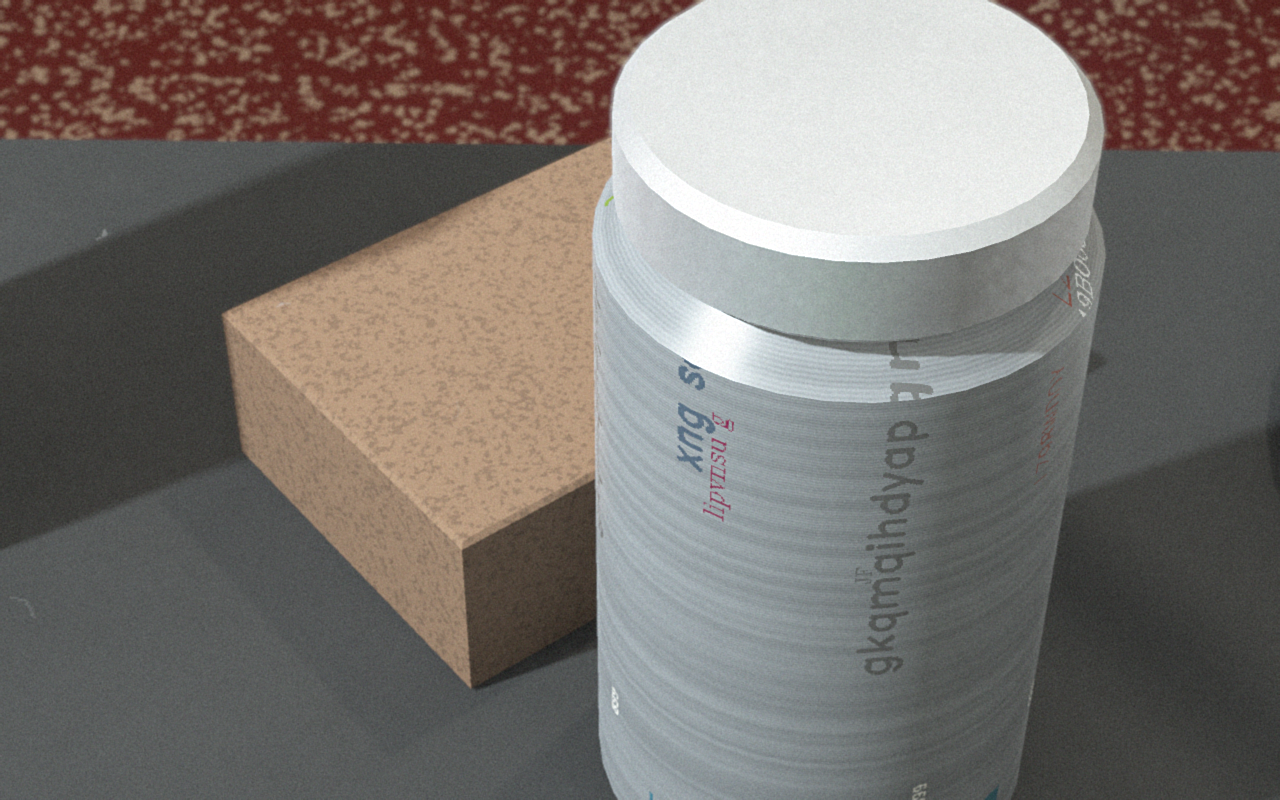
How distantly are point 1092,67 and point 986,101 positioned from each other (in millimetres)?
1788

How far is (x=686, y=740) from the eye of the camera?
31.5 cm

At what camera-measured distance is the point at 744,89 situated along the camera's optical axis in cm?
27.6

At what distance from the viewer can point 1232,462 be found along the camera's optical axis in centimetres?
40.3

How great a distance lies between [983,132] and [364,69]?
1.78 m

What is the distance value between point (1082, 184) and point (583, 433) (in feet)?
0.38

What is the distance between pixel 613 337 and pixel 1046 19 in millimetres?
1847

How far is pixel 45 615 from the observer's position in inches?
14.80

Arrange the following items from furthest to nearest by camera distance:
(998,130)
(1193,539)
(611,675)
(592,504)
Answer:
(1193,539), (592,504), (611,675), (998,130)

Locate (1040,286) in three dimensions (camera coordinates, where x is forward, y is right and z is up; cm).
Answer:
(26.9, 4.5, 1.3)

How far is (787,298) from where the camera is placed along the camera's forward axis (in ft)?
0.86

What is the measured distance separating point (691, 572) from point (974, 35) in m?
0.07

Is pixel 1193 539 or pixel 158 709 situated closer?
pixel 158 709

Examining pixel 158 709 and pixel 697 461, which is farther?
pixel 158 709

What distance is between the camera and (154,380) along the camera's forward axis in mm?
417

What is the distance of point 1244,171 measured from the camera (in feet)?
1.52

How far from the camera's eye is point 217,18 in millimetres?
2065

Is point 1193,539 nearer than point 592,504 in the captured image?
No

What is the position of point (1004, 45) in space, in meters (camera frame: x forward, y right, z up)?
(0.283, 0.043, 0.042)

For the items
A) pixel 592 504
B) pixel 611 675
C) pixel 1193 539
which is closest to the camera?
pixel 611 675

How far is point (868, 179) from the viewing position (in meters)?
0.26

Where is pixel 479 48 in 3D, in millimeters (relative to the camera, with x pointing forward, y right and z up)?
(2032, -137, 299)

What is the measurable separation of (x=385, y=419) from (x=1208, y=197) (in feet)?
0.59
